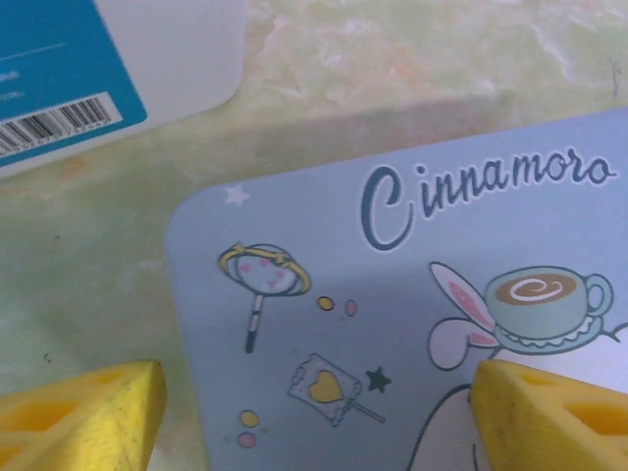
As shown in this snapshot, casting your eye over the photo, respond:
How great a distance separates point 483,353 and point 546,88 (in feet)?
0.627

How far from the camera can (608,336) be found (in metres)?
0.101

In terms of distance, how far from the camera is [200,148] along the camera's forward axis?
180 millimetres

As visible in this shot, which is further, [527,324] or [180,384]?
[180,384]

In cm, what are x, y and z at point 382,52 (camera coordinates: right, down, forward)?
(3.8, -10.1, 21.1)

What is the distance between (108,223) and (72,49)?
0.073m

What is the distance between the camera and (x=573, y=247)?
104 millimetres

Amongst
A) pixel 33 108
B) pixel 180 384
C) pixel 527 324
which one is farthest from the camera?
pixel 180 384

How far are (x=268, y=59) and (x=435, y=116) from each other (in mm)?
93

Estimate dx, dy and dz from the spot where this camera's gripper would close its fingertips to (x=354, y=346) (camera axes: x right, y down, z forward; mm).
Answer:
(9, -2, 2)

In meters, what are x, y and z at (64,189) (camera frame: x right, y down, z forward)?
(-0.109, -0.020, 0.166)

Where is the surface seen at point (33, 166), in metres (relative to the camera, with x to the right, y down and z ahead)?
(-0.115, -0.028, 0.157)

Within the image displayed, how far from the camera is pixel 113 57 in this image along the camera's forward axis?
124mm

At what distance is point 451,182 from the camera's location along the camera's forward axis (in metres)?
0.105

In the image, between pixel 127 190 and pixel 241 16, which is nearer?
pixel 241 16

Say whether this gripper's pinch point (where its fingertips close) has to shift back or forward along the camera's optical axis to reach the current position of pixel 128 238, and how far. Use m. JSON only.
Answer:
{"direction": "forward", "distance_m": 0.069}

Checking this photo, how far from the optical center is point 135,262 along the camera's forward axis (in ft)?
0.530

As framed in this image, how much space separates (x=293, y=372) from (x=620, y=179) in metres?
0.105

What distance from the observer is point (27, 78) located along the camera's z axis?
11.6cm

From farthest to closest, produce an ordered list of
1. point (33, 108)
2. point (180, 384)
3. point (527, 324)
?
point (180, 384)
point (33, 108)
point (527, 324)

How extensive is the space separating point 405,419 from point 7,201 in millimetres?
177

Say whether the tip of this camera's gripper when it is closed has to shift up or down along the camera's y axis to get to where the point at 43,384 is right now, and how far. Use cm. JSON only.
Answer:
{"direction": "down", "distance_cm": 2.7}

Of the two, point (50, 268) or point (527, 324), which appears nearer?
point (527, 324)

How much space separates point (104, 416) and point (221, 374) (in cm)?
3.1

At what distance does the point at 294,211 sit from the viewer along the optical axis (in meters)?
0.100

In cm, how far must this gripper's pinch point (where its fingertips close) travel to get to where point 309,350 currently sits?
0.3

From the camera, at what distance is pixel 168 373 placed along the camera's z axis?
152mm
